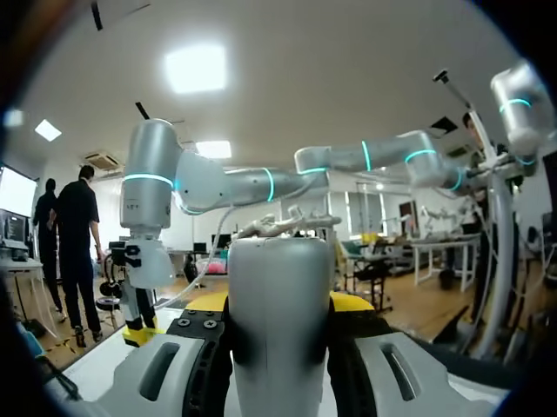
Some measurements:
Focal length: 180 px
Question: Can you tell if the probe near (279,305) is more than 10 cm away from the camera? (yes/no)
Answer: No.

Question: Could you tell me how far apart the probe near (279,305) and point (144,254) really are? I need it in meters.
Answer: Roughly 0.243 m in a straight line.

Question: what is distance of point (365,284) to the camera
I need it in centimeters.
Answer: It's about 285.9 cm away.

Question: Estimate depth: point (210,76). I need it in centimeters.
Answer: 137.9 cm, roughly.

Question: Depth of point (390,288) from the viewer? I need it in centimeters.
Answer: About 264.7 cm from the camera.

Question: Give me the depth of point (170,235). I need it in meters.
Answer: The depth is 4.004 m.

